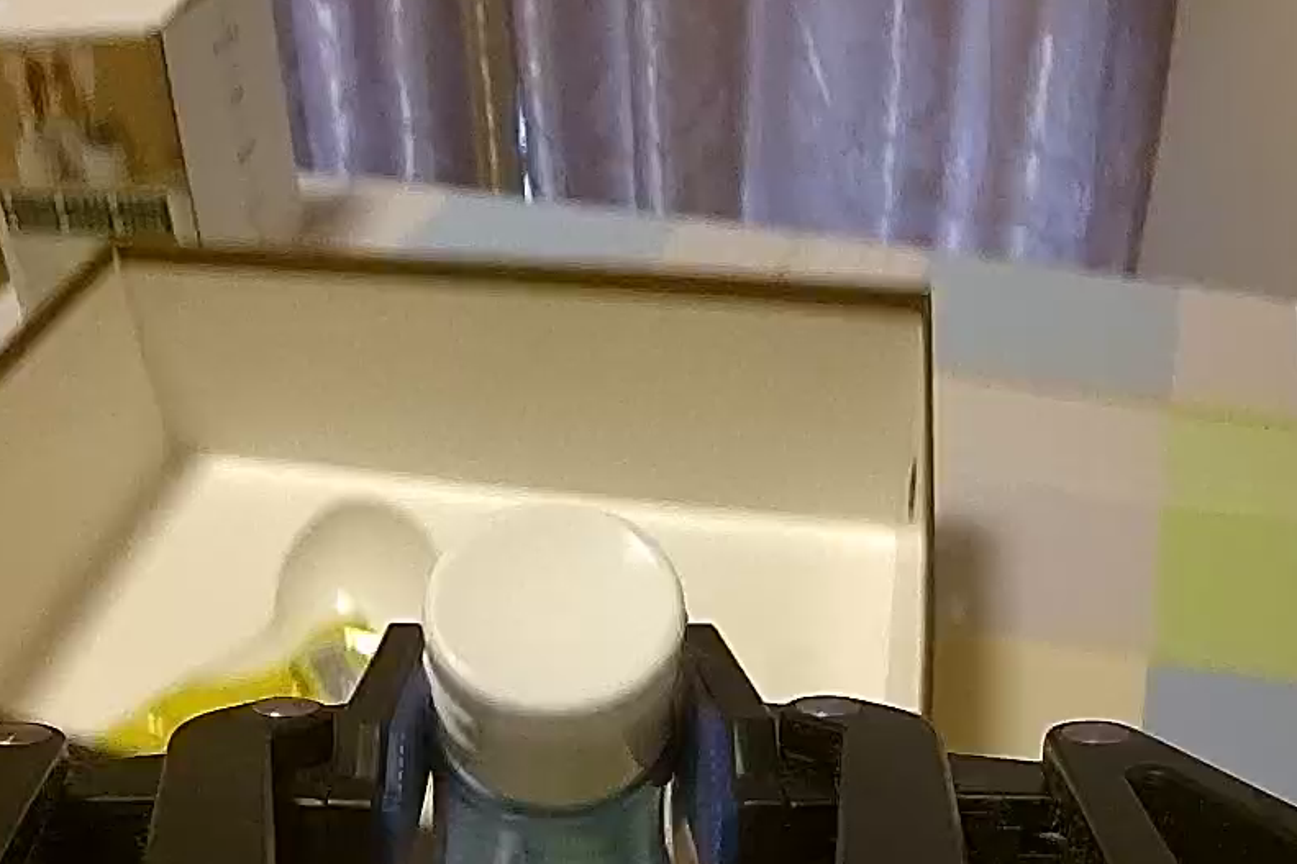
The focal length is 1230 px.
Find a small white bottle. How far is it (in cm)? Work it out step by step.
Pixel: (558, 612)
Opposite edges: (440, 748), (666, 748)
Apparent size = 666 - 440 = 226 px
Actual size ~ 2.2 cm
Depth = focal length * actual size / apparent size = 1230 * 2.2 / 226 = 12.0 cm
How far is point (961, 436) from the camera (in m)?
0.55
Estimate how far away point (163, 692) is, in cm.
44.1
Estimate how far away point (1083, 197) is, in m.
1.48
